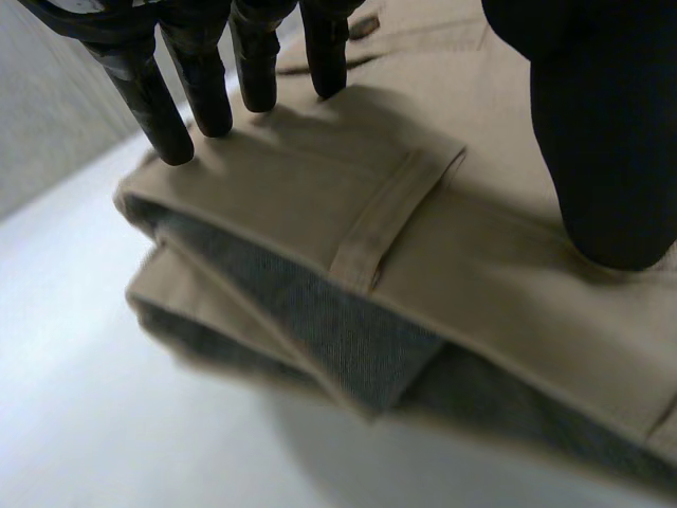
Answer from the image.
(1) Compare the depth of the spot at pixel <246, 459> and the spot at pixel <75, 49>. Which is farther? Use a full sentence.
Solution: Comparing how far the spot at pixel <246, 459> and the spot at pixel <75, 49> are from the camera, the farther is the spot at pixel <75, 49>.
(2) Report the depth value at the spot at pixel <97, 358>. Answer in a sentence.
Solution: The distance between the camera and the spot at pixel <97, 358> comes out to 257 millimeters.
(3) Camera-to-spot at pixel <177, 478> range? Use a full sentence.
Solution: The distance from the camera to the spot at pixel <177, 478> is 195 millimeters.
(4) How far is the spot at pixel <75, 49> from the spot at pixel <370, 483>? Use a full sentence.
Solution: The spot at pixel <75, 49> and the spot at pixel <370, 483> sit about 595 millimeters from each other.
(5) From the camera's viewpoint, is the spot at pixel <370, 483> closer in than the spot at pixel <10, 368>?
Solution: Yep
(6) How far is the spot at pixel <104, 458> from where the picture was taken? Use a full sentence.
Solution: The spot at pixel <104, 458> appears at a camera distance of 209 millimeters.
